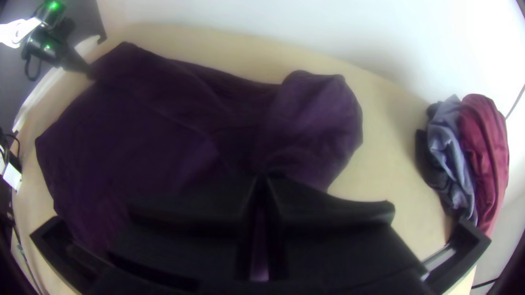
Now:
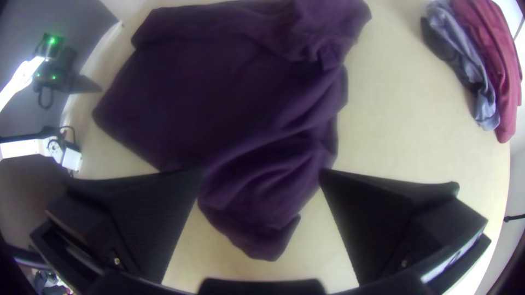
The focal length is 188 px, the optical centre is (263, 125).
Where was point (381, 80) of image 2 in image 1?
hidden
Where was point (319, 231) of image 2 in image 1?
out of view
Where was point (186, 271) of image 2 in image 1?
out of view
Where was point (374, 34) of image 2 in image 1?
[364, 157]
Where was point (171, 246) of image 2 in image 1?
on the gripper
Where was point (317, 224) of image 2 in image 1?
out of view
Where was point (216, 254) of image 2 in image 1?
out of view
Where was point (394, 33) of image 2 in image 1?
[386, 154]
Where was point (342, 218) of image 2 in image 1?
on the gripper
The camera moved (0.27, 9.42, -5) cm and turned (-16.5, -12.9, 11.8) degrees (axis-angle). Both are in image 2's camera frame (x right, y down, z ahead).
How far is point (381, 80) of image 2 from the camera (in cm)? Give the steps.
Same point in image 1: hidden, so can't triangulate
Estimated depth ≈ 20.4 cm
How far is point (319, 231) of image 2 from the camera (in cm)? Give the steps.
Same point in image 1: out of view, so can't triangulate
Estimated depth ≈ 16.4 cm
